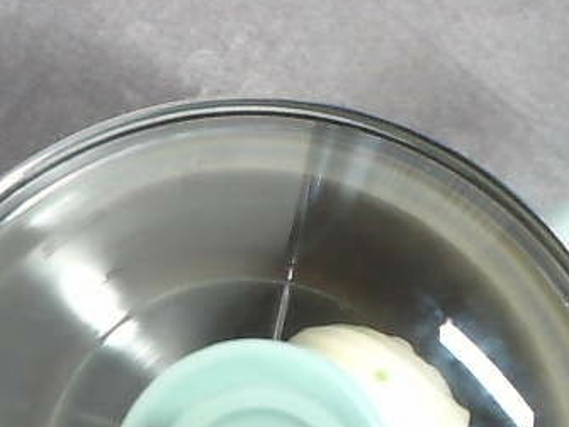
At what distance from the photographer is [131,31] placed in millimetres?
331

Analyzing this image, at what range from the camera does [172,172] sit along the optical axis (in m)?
0.17

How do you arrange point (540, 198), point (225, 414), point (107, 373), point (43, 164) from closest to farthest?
point (225, 414) < point (43, 164) < point (107, 373) < point (540, 198)

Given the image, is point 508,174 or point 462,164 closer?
point 462,164

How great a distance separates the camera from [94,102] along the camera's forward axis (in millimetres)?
320

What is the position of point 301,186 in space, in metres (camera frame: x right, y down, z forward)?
(0.004, -0.006, 0.176)

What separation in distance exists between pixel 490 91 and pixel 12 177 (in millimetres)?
230

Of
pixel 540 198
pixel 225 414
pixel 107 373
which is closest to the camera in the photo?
pixel 225 414

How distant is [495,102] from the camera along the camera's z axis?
1.088ft

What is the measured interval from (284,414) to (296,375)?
0.039ft

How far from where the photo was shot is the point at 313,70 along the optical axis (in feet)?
1.08

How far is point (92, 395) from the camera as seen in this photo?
0.18 meters

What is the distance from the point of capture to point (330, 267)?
0.611 feet

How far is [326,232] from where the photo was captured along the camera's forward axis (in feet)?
0.60

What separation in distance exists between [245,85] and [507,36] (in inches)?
4.47

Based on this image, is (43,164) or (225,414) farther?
(43,164)

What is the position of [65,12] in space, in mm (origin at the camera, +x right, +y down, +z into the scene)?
(-92, -84, 331)

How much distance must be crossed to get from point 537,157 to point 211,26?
14.6 centimetres

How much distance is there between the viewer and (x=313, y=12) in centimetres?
33.8

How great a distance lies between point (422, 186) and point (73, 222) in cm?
7.6

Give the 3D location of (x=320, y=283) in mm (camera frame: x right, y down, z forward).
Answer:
(9, 17, 188)

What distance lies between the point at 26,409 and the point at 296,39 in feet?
0.69

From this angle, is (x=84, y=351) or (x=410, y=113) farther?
(x=410, y=113)
